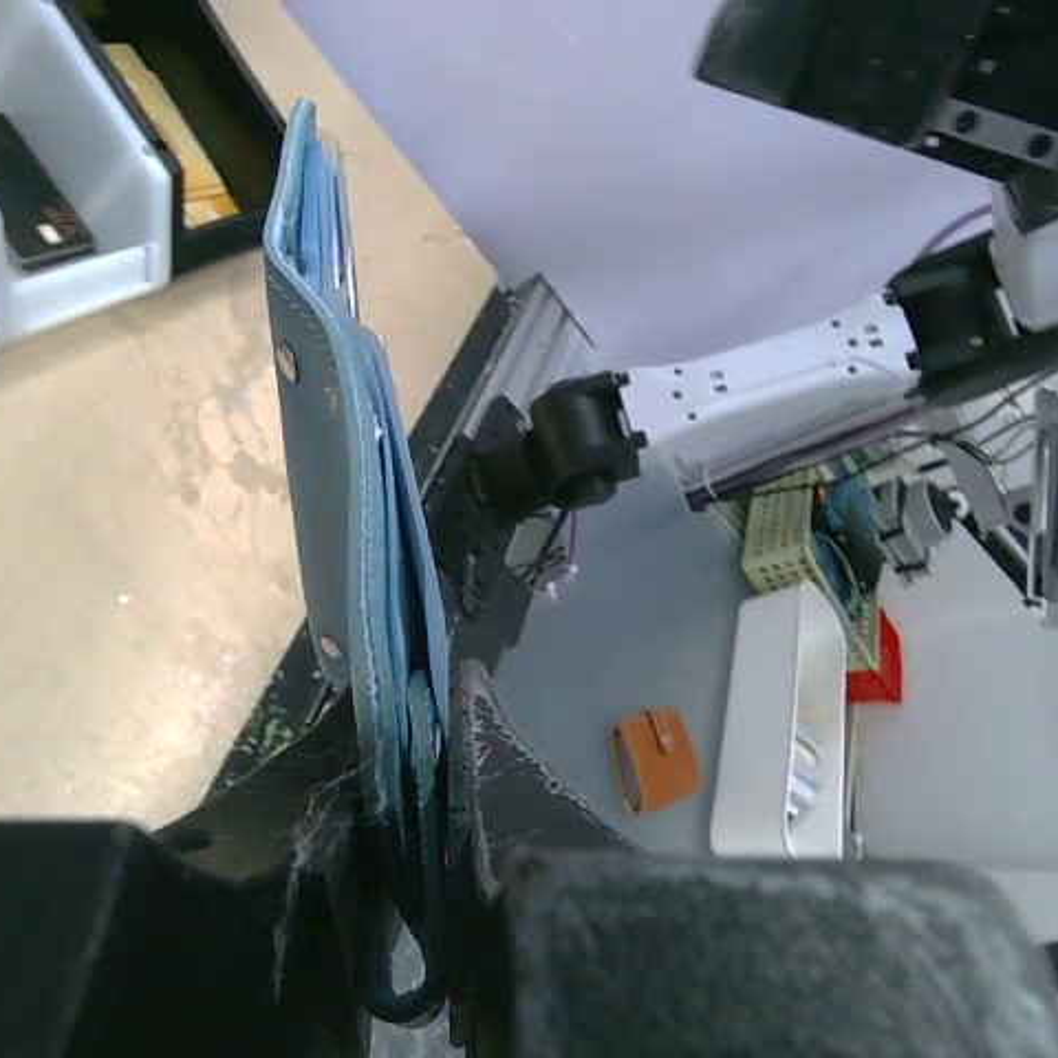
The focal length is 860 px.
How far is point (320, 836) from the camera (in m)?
0.075
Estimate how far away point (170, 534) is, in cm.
49.2
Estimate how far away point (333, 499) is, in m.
0.119
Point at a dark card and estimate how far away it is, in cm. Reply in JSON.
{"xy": [45, 225], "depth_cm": 48.4}
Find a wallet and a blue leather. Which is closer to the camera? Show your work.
Wallet: pixel (655, 759), depth ≈ 72.9 cm
Blue leather: pixel (362, 530), depth ≈ 10.9 cm
Depths: 10.9 < 72.9
Answer: blue leather
